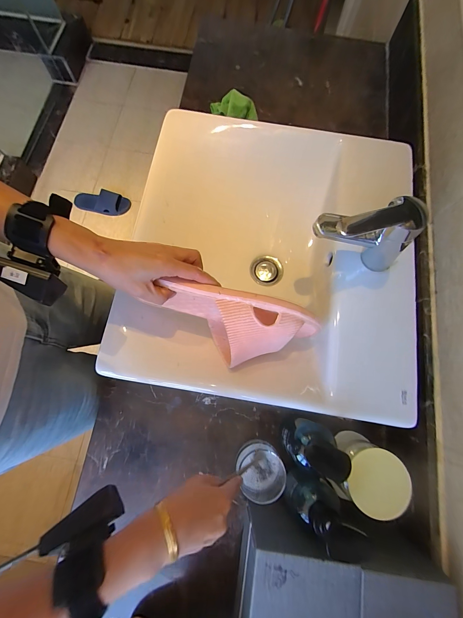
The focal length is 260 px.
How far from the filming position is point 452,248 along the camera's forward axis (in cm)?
40.2

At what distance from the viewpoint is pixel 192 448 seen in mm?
453

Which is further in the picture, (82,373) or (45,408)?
(82,373)

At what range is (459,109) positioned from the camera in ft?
1.354

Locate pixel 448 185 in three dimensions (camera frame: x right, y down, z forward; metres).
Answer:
(0.353, -0.201, 0.429)

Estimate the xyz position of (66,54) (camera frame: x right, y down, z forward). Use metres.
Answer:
(-0.924, -1.419, 1.473)

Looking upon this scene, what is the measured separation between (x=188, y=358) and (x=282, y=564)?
26.1 centimetres

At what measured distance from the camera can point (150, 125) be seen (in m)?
1.419

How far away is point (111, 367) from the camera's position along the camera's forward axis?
0.347m

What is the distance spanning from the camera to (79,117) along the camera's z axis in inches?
56.09

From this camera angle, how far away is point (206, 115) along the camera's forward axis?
46.1 cm

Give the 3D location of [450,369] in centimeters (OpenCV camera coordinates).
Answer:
(30.6, 8.5, 36.9)

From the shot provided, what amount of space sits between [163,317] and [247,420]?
23.2 centimetres

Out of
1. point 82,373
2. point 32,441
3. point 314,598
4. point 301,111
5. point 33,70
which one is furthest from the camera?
point 33,70

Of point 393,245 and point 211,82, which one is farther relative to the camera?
point 211,82

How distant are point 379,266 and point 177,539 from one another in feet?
1.371

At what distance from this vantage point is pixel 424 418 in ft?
1.248

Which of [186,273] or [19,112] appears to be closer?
[186,273]

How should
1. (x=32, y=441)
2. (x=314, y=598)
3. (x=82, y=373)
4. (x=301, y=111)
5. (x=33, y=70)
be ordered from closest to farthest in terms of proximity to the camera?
1. (x=314, y=598)
2. (x=32, y=441)
3. (x=82, y=373)
4. (x=301, y=111)
5. (x=33, y=70)

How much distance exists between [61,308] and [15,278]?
0.187 metres

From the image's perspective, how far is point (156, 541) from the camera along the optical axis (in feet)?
0.786

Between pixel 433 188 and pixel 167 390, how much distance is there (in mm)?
585

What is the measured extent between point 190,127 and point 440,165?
17.11 inches
